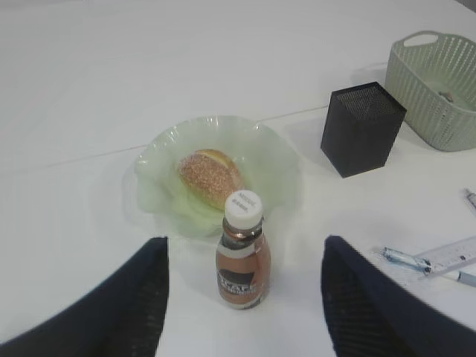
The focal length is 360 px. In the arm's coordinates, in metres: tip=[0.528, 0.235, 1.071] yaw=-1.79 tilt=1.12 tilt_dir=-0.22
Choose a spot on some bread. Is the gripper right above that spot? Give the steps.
Bread: pixel (210, 179)
Going straight down, the gripper lands: below the picture
Error right in the picture ≈ -0.037 m
Error up in the picture ≈ 0.247 m
Picture right, in the arm's axes = (cos(yaw), sin(yaw)) = (cos(-1.79), sin(-1.79)) = (-0.217, -0.976)
Picture up, in the arm's axes = (-sin(yaw), cos(yaw)) = (0.976, -0.217)
Move = error right · picture right + error up · picture up = -0.037 · (-0.217, -0.976) + 0.247 · (0.976, -0.217) = (0.249, -0.017) m
Target = tip + move = (0.528, 0.235) + (0.249, -0.017) = (0.777, 0.218) m
Length of the move = √(0.249² + (-0.017)²) = 0.250 m
Lined up (within 0.02 m)? 0.250 ≥ 0.02, so no
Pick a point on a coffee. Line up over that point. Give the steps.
Coffee: pixel (243, 253)
Going straight down, the gripper lands: below the picture
Error right in the picture ≈ 0.005 m
Error up in the picture ≈ 0.111 m
Picture right, in the arm's axes = (cos(yaw), sin(yaw)) = (cos(-1.79), sin(-1.79)) = (-0.217, -0.976)
Picture up, in the arm's axes = (-sin(yaw), cos(yaw)) = (0.976, -0.217)
Move = error right · picture right + error up · picture up = 0.005 · (-0.217, -0.976) + 0.111 · (0.976, -0.217) = (0.107, -0.029) m
Target = tip + move = (0.528, 0.235) + (0.107, -0.029) = (0.635, 0.206) m
Length of the move = √(0.107² + (-0.029)²) = 0.111 m
Lined up to begin with (within 0.02 m)? 0.111 ≥ 0.02, so no
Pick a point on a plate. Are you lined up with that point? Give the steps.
Plate: pixel (277, 159)
Going straight down, the gripper lands: below the picture
Error right in the picture ≈ 0.053 m
Error up in the picture ≈ 0.303 m
Picture right, in the arm's axes = (cos(yaw), sin(yaw)) = (cos(-1.79), sin(-1.79)) = (-0.217, -0.976)
Picture up, in the arm's axes = (-sin(yaw), cos(yaw)) = (0.976, -0.217)
Move = error right · picture right + error up · picture up = 0.053 · (-0.217, -0.976) + 0.303 · (0.976, -0.217) = (0.284, -0.117) m
Target = tip + move = (0.528, 0.235) + (0.284, -0.117) = (0.812, 0.118) m
Length of the move = √(0.284² + (-0.117)²) = 0.307 m
Lined up (within 0.02 m)? 0.307 ≥ 0.02, so no
